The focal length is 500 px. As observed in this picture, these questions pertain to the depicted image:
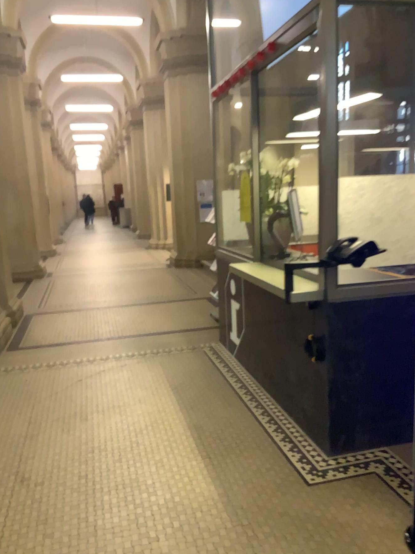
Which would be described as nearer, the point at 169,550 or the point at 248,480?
the point at 169,550

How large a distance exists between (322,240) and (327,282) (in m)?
0.23

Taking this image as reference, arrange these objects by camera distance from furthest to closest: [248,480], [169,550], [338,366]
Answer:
[338,366]
[248,480]
[169,550]

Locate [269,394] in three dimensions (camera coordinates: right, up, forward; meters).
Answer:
(0.46, -0.88, 3.75)

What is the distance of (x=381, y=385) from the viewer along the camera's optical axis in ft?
9.59

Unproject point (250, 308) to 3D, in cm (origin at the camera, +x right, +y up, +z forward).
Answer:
(36, -26, 418)

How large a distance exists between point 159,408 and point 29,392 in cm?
114

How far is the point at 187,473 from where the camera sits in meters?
2.76

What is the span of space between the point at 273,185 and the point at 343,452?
237 centimetres

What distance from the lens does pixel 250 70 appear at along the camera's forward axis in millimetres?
3655

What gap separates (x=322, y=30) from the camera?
8.39 feet

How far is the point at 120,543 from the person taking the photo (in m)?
2.22

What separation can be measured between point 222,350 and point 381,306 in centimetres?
229

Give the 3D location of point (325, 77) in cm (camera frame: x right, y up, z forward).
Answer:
(61, 103, 259)

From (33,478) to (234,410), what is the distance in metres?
1.40

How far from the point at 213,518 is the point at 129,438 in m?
0.97

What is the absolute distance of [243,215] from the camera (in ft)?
13.6

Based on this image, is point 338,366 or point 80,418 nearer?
point 338,366

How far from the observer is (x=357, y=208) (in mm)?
2767

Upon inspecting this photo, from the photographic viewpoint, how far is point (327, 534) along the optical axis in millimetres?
2238

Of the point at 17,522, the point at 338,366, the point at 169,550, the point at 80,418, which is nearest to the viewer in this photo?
the point at 169,550

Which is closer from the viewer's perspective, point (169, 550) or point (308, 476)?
point (169, 550)

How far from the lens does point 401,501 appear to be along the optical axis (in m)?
2.47
